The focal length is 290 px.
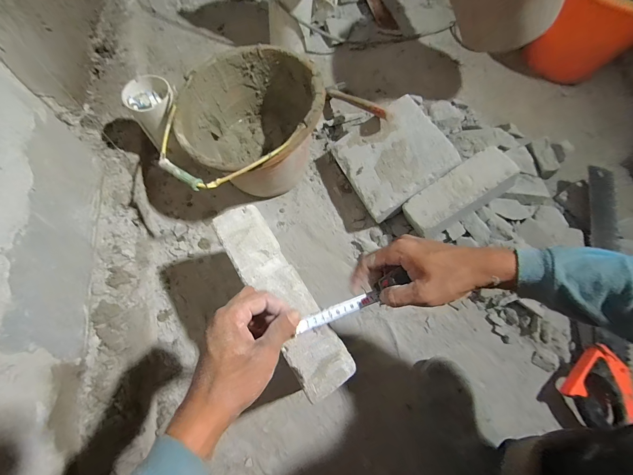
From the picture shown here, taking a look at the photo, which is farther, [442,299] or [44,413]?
[44,413]

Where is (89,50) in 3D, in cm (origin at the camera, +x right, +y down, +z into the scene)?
(-58.6, -48.3, 74.9)

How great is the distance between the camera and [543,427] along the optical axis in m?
0.539

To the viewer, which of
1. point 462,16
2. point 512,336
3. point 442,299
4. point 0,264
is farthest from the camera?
point 462,16

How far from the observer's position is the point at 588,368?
529mm

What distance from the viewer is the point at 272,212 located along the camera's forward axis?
26.07 inches

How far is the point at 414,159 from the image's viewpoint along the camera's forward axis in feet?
1.875

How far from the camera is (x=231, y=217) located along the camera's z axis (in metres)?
0.429

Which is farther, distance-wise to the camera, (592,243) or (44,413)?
(592,243)

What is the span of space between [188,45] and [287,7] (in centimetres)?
33.7

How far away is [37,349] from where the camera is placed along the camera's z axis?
0.386 m

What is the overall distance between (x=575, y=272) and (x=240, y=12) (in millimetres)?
1161

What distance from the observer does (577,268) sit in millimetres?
264

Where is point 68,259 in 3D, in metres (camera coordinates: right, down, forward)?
(-0.396, 0.034, 0.463)

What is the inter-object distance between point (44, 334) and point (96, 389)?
11.8 cm

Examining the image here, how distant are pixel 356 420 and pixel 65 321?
0.504 meters

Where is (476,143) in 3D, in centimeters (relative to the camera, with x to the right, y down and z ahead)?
(35.7, -21.0, 64.6)

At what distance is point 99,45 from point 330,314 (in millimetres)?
944

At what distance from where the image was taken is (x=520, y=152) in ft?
2.161

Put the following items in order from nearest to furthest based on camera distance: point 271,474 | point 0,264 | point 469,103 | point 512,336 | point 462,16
1. point 0,264
2. point 271,474
3. point 512,336
4. point 462,16
5. point 469,103

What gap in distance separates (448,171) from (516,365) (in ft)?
1.325

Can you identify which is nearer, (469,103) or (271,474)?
(271,474)

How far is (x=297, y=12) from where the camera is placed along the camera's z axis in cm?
75.6
